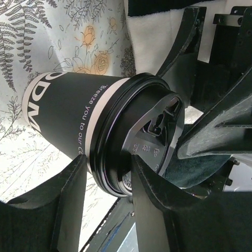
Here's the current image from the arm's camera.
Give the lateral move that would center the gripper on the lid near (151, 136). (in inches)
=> Roughly 1.1 in to the right.
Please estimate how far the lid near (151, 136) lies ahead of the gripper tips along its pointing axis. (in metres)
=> Approximately 0.009 m.
